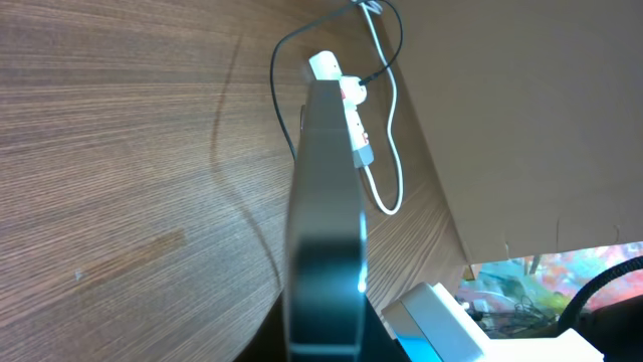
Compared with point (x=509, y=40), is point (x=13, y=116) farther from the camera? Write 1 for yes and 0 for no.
0
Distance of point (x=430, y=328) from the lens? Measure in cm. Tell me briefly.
It's about 12.3 cm away.
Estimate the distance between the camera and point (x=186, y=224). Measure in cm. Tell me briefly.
Approximately 30.5 cm.
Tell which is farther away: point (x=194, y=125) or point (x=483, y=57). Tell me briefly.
The farther one is point (x=483, y=57).
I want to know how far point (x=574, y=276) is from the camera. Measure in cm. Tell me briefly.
199.5 cm or so.
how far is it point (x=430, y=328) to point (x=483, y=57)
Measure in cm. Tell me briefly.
About 81.9 cm.
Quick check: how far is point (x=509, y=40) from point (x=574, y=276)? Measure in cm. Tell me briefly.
That's roughly 191.6 cm.
